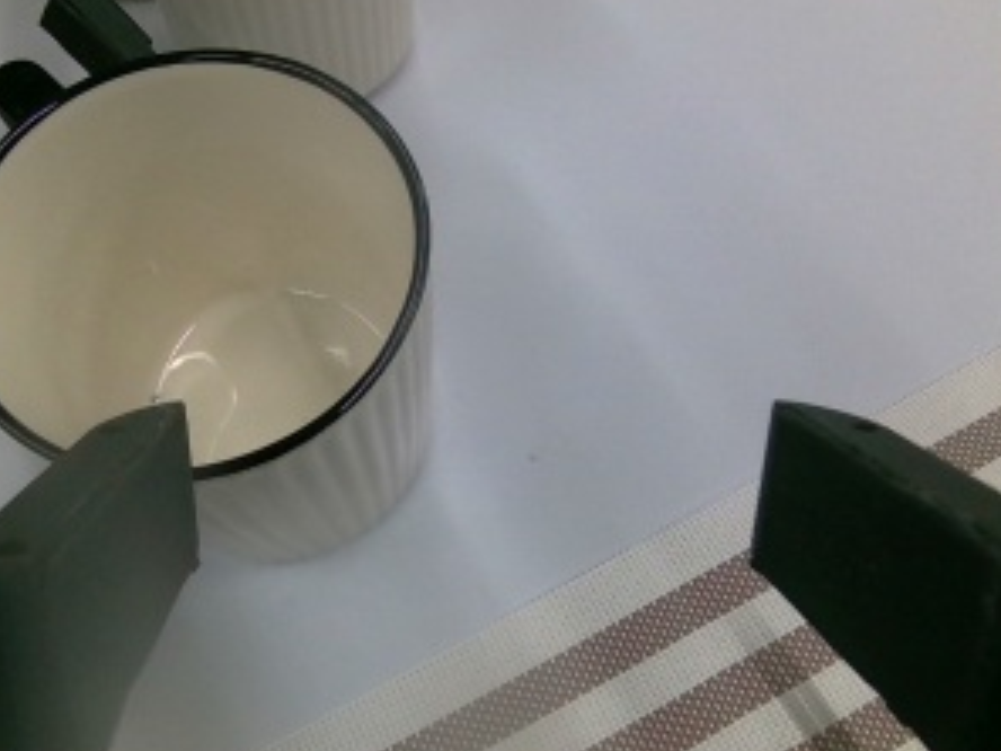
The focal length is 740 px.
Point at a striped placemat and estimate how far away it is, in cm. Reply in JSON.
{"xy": [654, 688], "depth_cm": 18.7}
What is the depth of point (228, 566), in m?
0.20
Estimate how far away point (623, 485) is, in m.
0.21
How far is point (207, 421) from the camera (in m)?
0.22
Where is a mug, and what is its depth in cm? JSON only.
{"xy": [343, 32], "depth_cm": 23.0}
